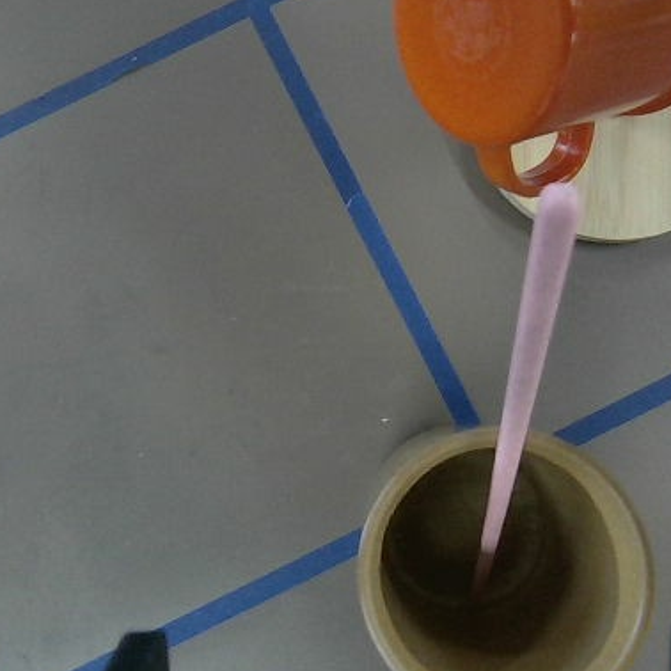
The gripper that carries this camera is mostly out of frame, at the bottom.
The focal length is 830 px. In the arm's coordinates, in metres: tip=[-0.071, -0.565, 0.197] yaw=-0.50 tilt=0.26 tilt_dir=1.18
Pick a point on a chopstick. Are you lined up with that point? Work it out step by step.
Chopstick: pixel (528, 363)
Spot straight below the gripper: (399, 552)
Offset right in the image ≈ 0.029 m
Offset up in the image ≈ 0.058 m
Image right, in the arm's axes = (cos(yaw), sin(yaw)) = (cos(-0.50), sin(-0.50)) = (0.878, -0.479)
Image up, in the arm's axes = (-sin(yaw), cos(yaw)) = (0.479, 0.878)
Move = offset right * image right + offset up * image up = 0.029 * (0.878, -0.479) + 0.058 * (0.479, 0.878) = (0.053, 0.037) m
Goal = tip + move = (-0.071, -0.565) + (0.053, 0.037) = (-0.018, -0.528) m
Length of the move = sqrt(0.053^2 + 0.037^2) = 0.065 m
Lined up (within 0.02 m)? 0.065 >= 0.02, so no
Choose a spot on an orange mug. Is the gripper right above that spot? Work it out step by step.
Orange mug: pixel (565, 7)
Spot straight below the gripper: (399, 552)
Offset right in the image ≈ 0.041 m
Offset up in the image ≈ 0.141 m
Image right, in the arm's axes = (cos(yaw), sin(yaw)) = (cos(-0.50), sin(-0.50)) = (0.878, -0.479)
Image up, in the arm's axes = (-sin(yaw), cos(yaw)) = (0.479, 0.878)
Move = offset right * image right + offset up * image up = 0.041 * (0.878, -0.479) + 0.141 * (0.479, 0.878) = (0.104, 0.104) m
Goal = tip + move = (-0.071, -0.565) + (0.104, 0.104) = (0.033, -0.461) m
Length of the move = sqrt(0.104^2 + 0.104^2) = 0.147 m
Lined up (within 0.02 m)? 0.147 >= 0.02, so no
